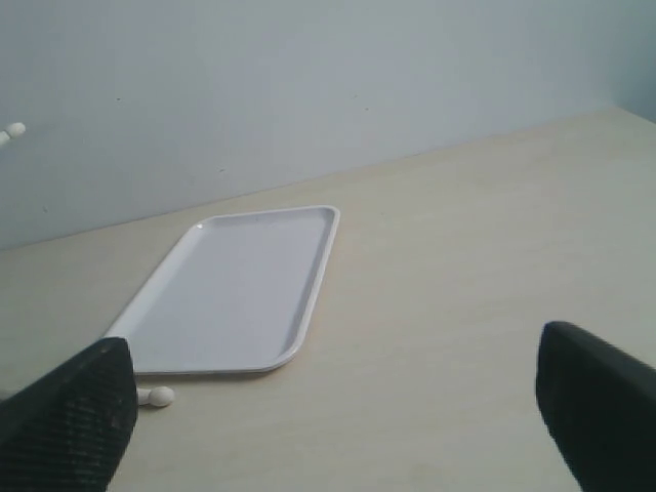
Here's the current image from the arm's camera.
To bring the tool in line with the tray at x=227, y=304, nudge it left.
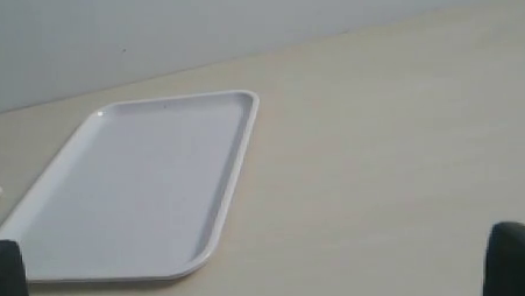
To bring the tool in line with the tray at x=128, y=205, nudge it left.
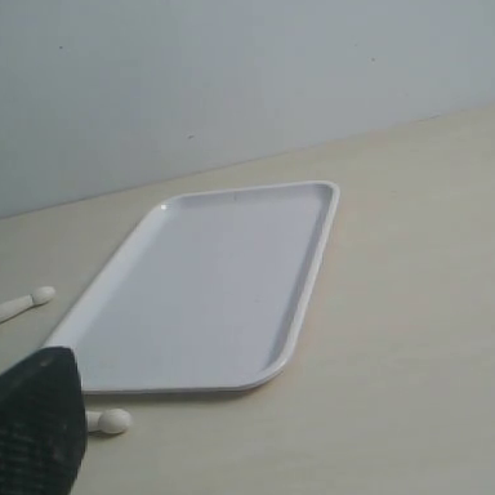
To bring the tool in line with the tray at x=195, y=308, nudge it left.
